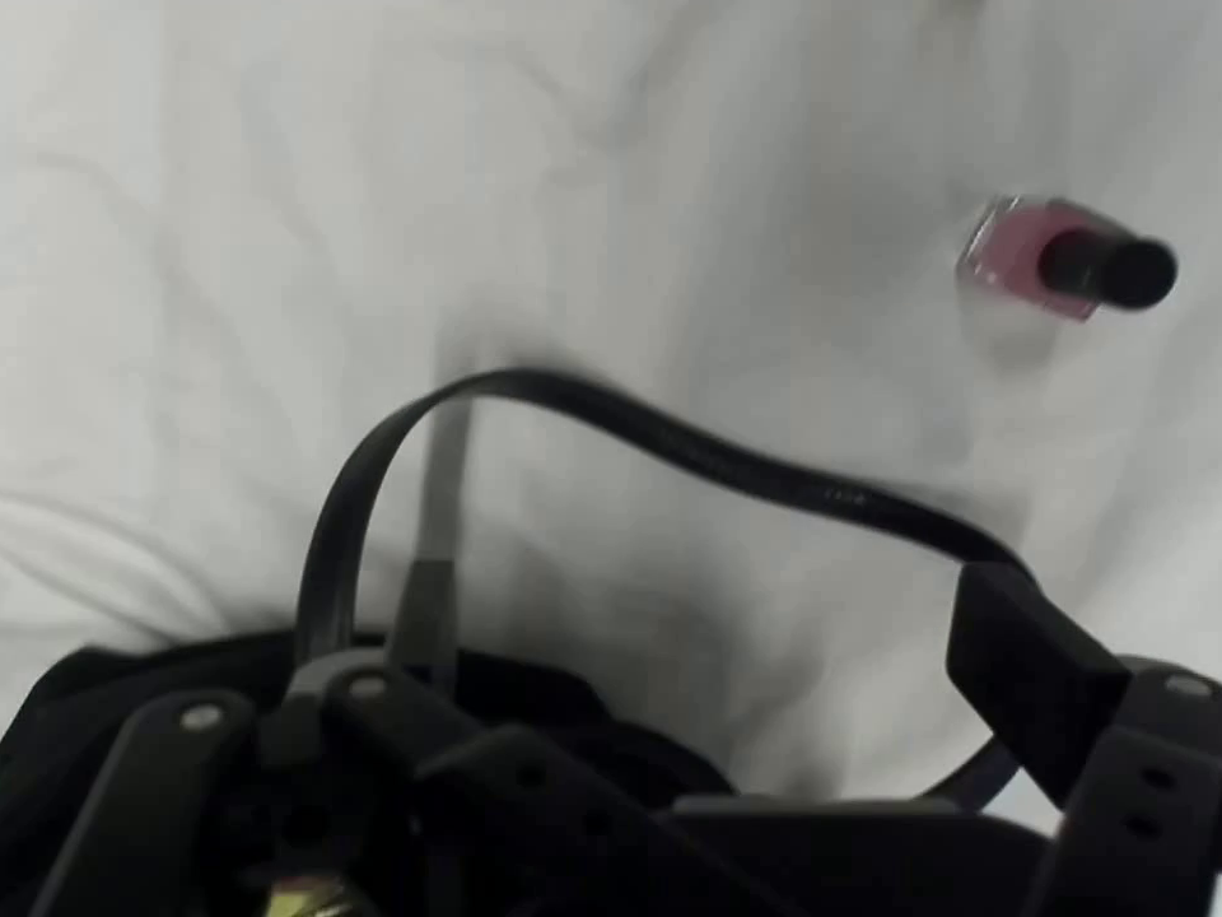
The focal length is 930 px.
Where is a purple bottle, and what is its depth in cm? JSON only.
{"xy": [1049, 252], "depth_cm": 25.3}
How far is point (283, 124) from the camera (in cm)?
31.3
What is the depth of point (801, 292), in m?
0.309
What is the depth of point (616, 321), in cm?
31.9
